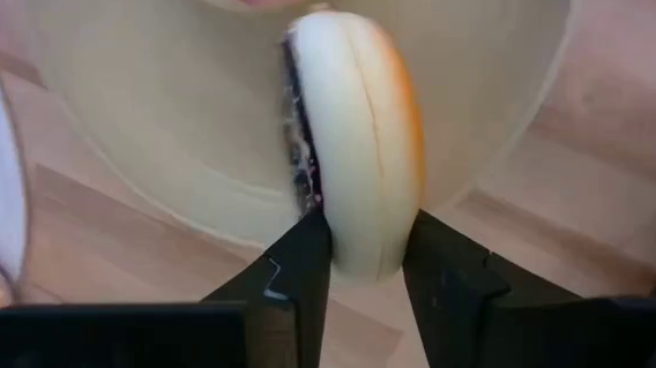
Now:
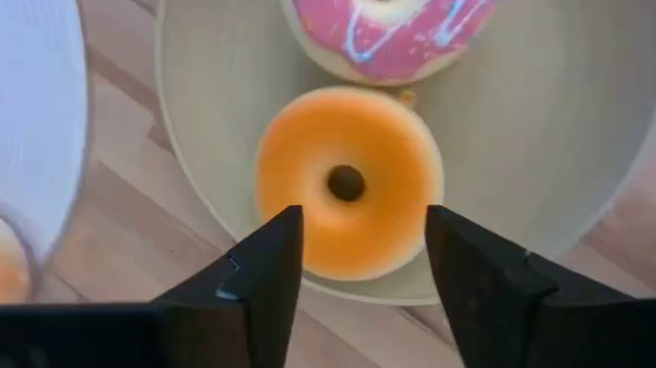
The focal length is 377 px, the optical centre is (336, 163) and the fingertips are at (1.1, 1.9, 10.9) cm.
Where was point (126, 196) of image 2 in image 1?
[74, 194]
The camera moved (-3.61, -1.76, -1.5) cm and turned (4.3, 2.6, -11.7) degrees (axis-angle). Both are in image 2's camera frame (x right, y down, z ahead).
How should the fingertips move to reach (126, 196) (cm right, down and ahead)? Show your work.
Same point in image 1: (74, 194)
Lens distortion: small
Corrected for the turn = (74, 194) rotated by (-4.3, -2.6, 11.7) degrees = (43, 166)
Shift in x = 43 - 126 = -83 px
Pixels from centre = 43 - 336 = -293 px
Depth = (focal length × move right - pixels from centre × move ahead) / shift = (377 × (-3.61) - (-293) × (-1.5)) / (-83) = (-1360.97 - 439.5) / (-83) = -1800.47 / (-83) = 21.7 cm
Right of the camera = (x - centre x) × depth / focal length = (126 - 336) × 21.7 / 377 = -12.1 cm
Down from the camera = (y - centre y) × depth / focal length = (196 - 163) × 21.7 / 377 = 1.9 cm
From the fingertips = (right, down, depth) - fingertips = (-12.1, 1.9, 21.7) - (1.1, 1.9, 10.9) = (-13.2, 0.0, 10.8) cm
Between the fingers? no
